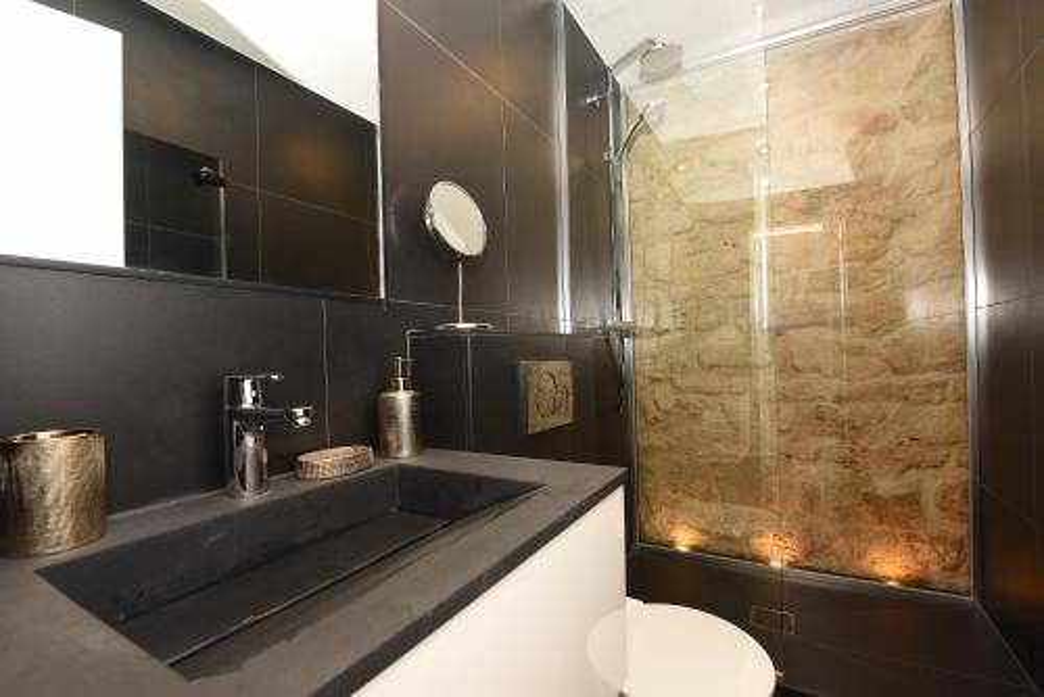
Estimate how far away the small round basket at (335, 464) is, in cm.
84.2
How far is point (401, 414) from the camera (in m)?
0.97
